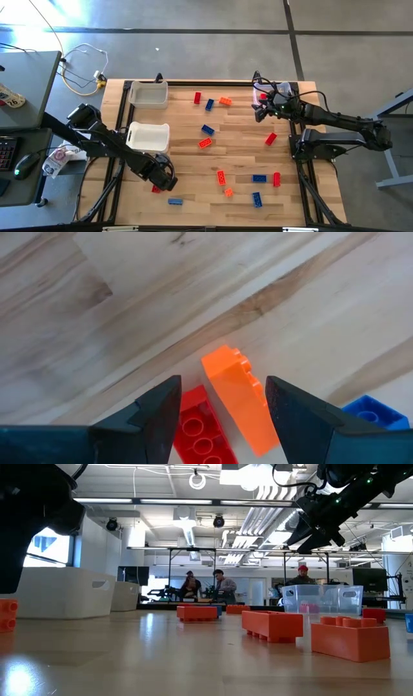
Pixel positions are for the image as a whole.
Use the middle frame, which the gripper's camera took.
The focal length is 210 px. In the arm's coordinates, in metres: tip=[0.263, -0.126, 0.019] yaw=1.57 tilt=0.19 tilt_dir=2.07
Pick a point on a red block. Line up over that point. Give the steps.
Red block: pixel (201, 435)
Where the gripper would land: (225, 383)
Offset right in the image ≈ -0.012 m
Offset up in the image ≈ -0.039 m
Image right, in the arm's axes = (cos(yaw), sin(yaw)) = (cos(1.57), sin(1.57)) = (0.001, 1.000)
Image up, in the arm's axes = (-sin(yaw), cos(yaw)) = (-1.000, 0.001)
Move = offset right · image right + offset up · image up = -0.012 · (0.001, 1.000) + (-0.039) · (-1.000, 0.001) = (0.039, -0.012) m
Target = tip + move = (0.263, -0.126) + (0.039, -0.012) = (0.302, -0.138) m
Distance to move = √(0.039² + (-0.012)²) = 0.041 m
Lined up to begin with (within 0.02 m)? 0.041 ≥ 0.02, so no
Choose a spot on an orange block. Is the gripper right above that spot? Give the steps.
Orange block: pixel (240, 399)
Where the gripper would land: (225, 383)
Offset right in the image ≈ 0.009 m
Offset up in the image ≈ -0.010 m
Image right, in the arm's axes = (cos(yaw), sin(yaw)) = (cos(1.57), sin(1.57)) = (0.001, 1.000)
Image up, in the arm's axes = (-sin(yaw), cos(yaw)) = (-1.000, 0.001)
Move = offset right · image right + offset up · image up = 0.009 · (0.001, 1.000) + (-0.010) · (-1.000, 0.001) = (0.010, 0.009) m
Target = tip + move = (0.263, -0.126) + (0.010, 0.009) = (0.273, -0.117) m
Distance to move = √(0.010² + 0.009²) = 0.013 m
Lined up (within 0.02 m)? 0.013 < 0.02, so yes
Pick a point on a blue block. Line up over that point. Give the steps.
Blue block: pixel (367, 412)
Where the gripper would land: (225, 383)
Offset right in the image ≈ 0.115 m
Offset up in the image ≈ -0.041 m
Image right, in the arm's axes = (cos(yaw), sin(yaw)) = (cos(1.57), sin(1.57)) = (0.001, 1.000)
Image up, in the arm's axes = (-sin(yaw), cos(yaw)) = (-1.000, 0.001)
Move = offset right · image right + offset up · image up = 0.115 · (0.001, 1.000) + (-0.041) · (-1.000, 0.001) = (0.041, 0.115) m
Target = tip + move = (0.263, -0.126) + (0.041, 0.115) = (0.304, -0.011) m
Distance to move = √(0.041² + 0.115²) = 0.122 m
Lined up to begin with (within 0.02 m)? 0.122 ≥ 0.02, so no
